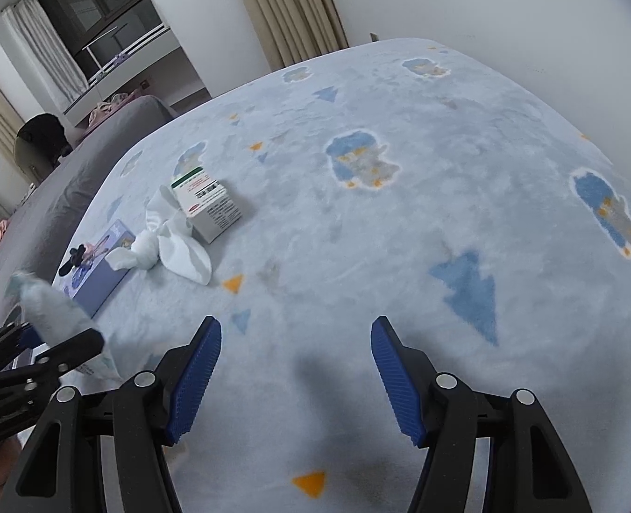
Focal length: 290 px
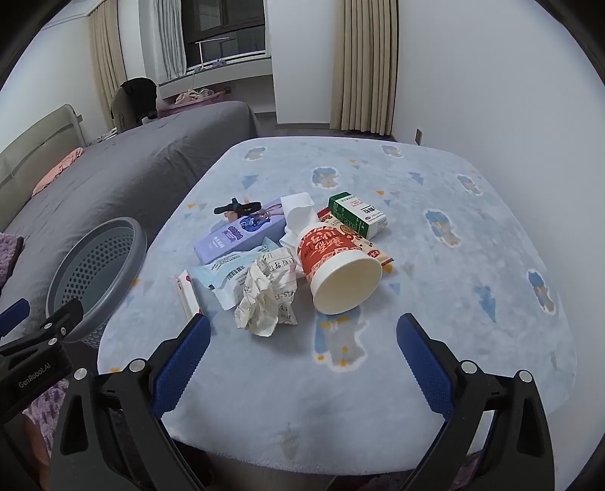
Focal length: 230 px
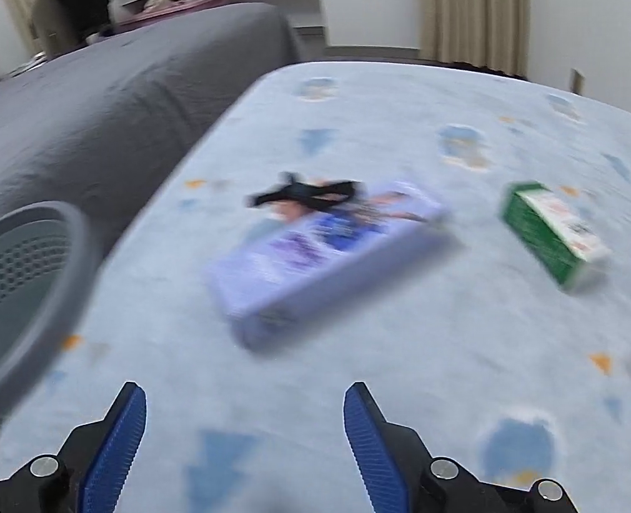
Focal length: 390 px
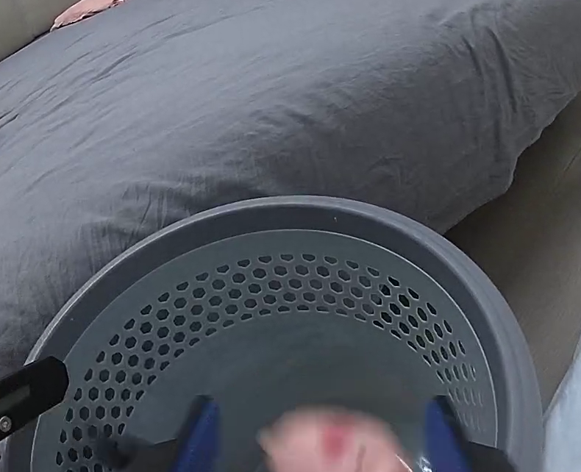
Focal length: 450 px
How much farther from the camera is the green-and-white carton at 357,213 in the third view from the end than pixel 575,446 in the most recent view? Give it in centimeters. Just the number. 15.9
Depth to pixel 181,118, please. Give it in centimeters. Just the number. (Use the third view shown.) 71.2
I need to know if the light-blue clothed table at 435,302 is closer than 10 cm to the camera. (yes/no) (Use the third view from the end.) no
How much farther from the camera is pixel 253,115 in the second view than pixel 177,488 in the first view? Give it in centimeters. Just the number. 102.6
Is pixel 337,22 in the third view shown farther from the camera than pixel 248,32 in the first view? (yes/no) yes
